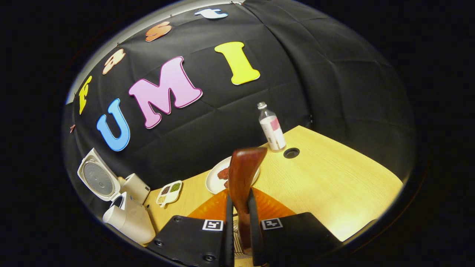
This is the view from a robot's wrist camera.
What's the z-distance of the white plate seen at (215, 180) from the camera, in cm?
40.5
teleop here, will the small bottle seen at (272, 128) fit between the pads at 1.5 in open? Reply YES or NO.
NO
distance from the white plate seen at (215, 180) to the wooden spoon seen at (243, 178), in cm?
35.0
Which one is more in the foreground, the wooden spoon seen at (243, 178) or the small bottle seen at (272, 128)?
wooden spoon
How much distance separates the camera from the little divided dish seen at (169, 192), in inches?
16.8
